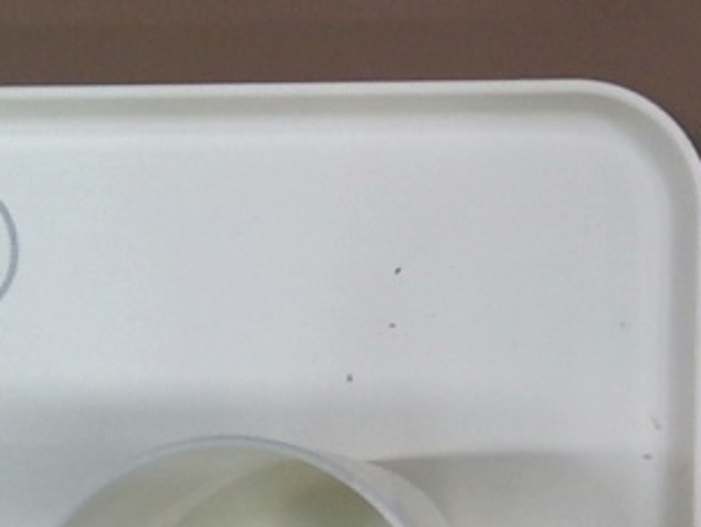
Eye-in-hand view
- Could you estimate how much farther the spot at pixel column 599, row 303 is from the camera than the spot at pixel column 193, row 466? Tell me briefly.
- About 0.03 m.
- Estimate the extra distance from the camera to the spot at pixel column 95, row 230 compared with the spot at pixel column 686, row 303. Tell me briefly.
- Estimated 0.05 m.
